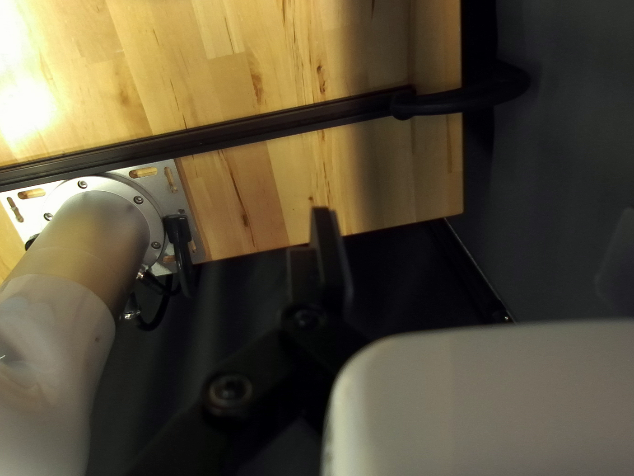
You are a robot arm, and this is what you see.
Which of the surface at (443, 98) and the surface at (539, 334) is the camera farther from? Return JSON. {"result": "surface at (443, 98)"}
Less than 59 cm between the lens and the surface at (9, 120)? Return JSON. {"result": true}
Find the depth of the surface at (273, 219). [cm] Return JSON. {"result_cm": 51.1}
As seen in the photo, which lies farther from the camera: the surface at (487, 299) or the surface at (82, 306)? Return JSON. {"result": "surface at (487, 299)"}
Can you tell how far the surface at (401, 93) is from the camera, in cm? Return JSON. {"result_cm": 44.3}
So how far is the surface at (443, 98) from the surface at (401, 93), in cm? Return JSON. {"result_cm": 4.1}
